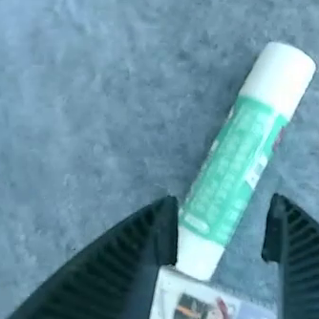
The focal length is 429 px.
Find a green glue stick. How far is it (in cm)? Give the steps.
Position in the image: (246, 147)
Edges: (180, 271), (294, 47)
Size in pixels = sqrt((294 - 180)**2 + (271 - 47)**2) = 251 px
Physical size ~ 8.2 cm
Depth = focal length * physical size / size in pixels = 429 * 8.2 / 251 = 14.0 cm
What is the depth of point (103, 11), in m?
0.17
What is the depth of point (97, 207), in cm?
15.9
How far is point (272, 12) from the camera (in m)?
0.17
